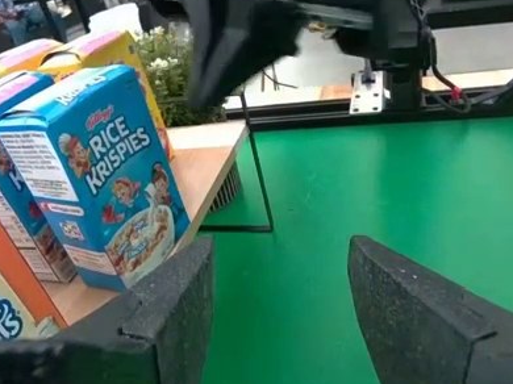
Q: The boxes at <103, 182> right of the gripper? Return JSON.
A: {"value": false}
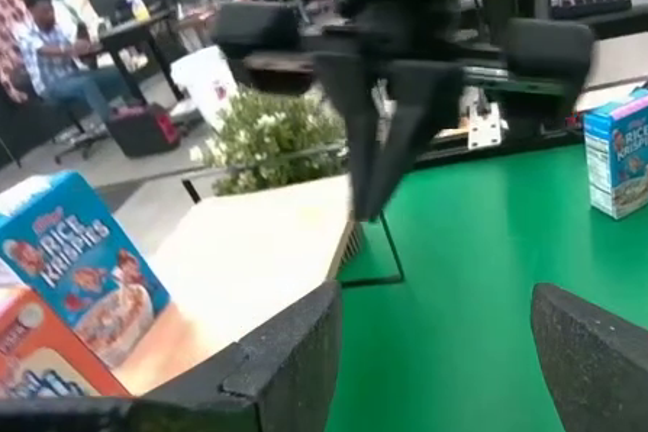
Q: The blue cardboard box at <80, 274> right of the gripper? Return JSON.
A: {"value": false}
